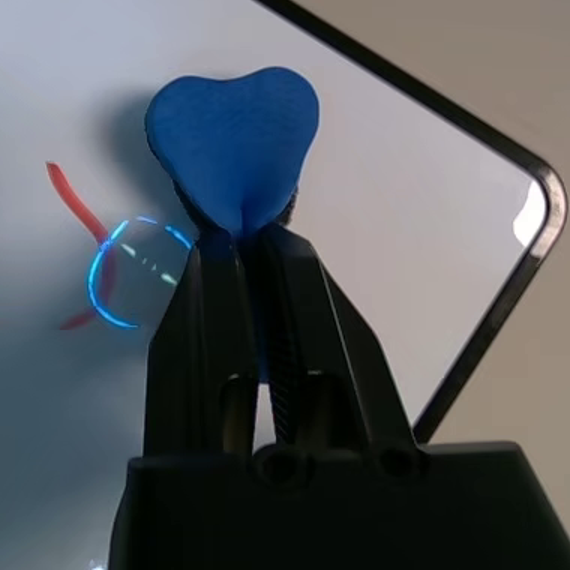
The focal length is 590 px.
the eraser @ (x=233, y=144) width: 3.5 cm.
distance from camera to the eraser @ (x=233, y=144): 13.4 cm.
